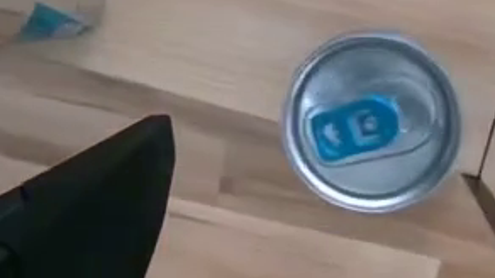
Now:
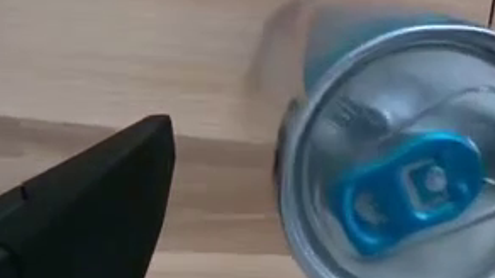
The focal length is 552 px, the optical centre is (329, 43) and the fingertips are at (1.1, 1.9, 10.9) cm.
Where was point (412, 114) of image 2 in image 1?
[366, 79]
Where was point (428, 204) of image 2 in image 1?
[365, 137]
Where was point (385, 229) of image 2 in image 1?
[340, 148]
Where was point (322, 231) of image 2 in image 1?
[307, 147]
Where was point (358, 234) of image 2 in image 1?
[324, 149]
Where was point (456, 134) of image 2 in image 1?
[386, 99]
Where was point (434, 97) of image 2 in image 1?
[380, 71]
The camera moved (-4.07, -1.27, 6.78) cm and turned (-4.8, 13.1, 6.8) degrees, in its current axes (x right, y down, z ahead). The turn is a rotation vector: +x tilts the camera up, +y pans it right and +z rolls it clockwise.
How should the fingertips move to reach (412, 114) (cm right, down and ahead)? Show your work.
Match in image 1: (366, 79)
Lens distortion: small
Corrected for the turn = (366, 79) rotated by (4.8, -13.1, -6.8) degrees = (241, 36)
Disparity in x = 241 - 412 = -171 px
Pixels from centre = 241 - 329 = -88 px
Depth = (focal length · move right - pixels from centre · move ahead) / disparity = (552 · (-4.07) - (-88) · 6.78) / (-171) = (-2246.64 - (-596.64)) / (-171) = -1650 / (-171) = 9.6 cm
Right of the camera = (x - centre x) · depth / focal length = (412 - 329) · 9.6 / 552 = 1.4 cm
Down from the camera = (y - centre y) · depth / focal length = (114 - 43) · 9.6 / 552 = 1.2 cm
From the fingertips = (right, down, depth) - fingertips = (1.4, 1.2, 9.6) - (1.1, 1.9, 10.9) = (0.3, -0.7, -1.3) cm
Is that point where the fingertips would close? maybe
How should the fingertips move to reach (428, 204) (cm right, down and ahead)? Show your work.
Match in image 1: (365, 137)
Lens distortion: small
Corrected for the turn = (365, 137) rotated by (4.8, -13.1, -6.8) degrees = (247, 93)
Disparity in x = 247 - 428 = -181 px
Pixels from centre = 247 - 329 = -82 px
Depth = (focal length · move right - pixels from centre · move ahead) / disparity = (552 · (-4.07) - (-82) · 6.78) / (-181) = (-2246.64 - (-555.96)) / (-181) = -1690.68 / (-181) = 9.3 cm
Right of the camera = (x - centre x) · depth / focal length = (428 - 329) · 9.3 / 552 = 1.7 cm
Down from the camera = (y - centre y) · depth / focal length = (204 - 43) · 9.3 / 552 = 2.7 cm
From the fingertips = (right, down, depth) - fingertips = (1.7, 2.7, 9.3) - (1.1, 1.9, 10.9) = (0.6, 0.8, -1.6) cm
Is that point where the fingertips would close? yes
